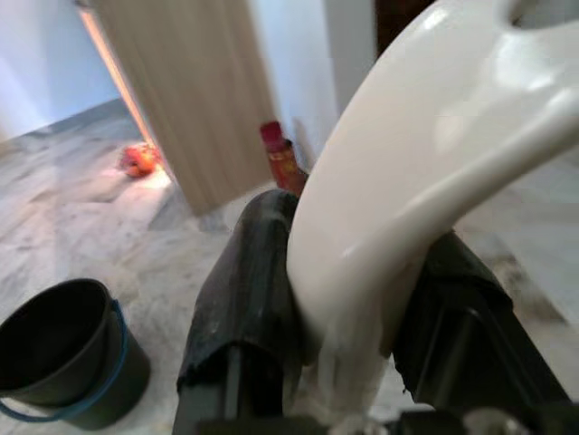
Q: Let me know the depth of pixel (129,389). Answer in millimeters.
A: 906 millimeters
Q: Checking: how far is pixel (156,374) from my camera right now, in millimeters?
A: 983 millimeters
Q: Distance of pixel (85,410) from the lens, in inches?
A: 33.3 inches
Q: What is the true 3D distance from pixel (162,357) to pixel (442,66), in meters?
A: 1.114 meters
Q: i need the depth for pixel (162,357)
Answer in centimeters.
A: 101.9 centimeters
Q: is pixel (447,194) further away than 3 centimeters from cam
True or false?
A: true
